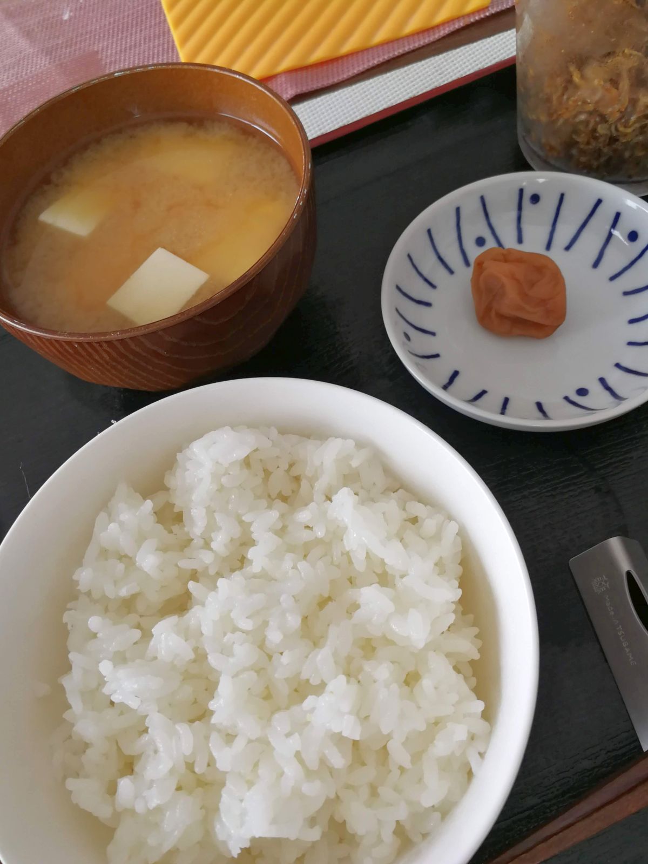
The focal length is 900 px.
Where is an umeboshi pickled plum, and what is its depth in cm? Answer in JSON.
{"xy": [518, 293], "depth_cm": 26.8}
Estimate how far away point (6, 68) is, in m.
0.364
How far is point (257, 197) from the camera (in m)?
0.264
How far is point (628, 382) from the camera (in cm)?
26.5
